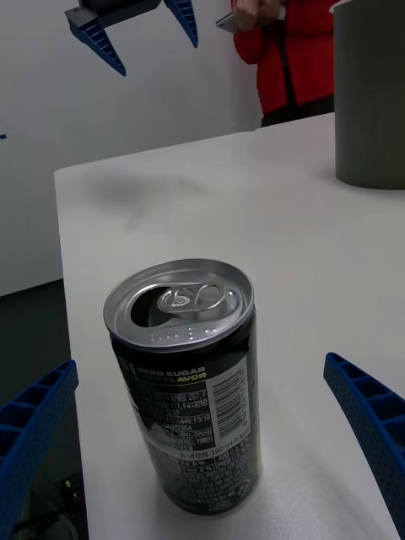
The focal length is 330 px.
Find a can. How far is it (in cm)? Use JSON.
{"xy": [186, 353], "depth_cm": 9.5}
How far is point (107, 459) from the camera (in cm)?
17.1
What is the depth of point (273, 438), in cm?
17.0
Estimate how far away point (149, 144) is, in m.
1.734
